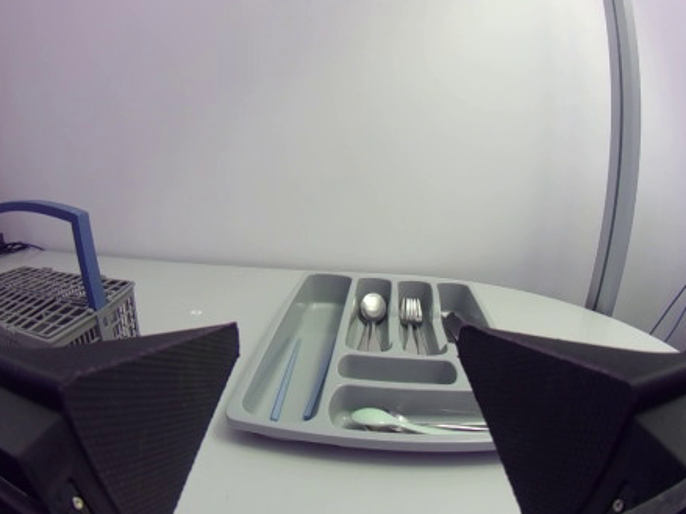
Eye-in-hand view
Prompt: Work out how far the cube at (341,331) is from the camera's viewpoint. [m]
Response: Not in the image

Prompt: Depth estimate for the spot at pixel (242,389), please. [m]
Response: 0.316

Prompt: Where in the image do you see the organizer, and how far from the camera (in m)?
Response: (278,383), 0.384 meters

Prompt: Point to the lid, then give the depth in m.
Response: No lid visible

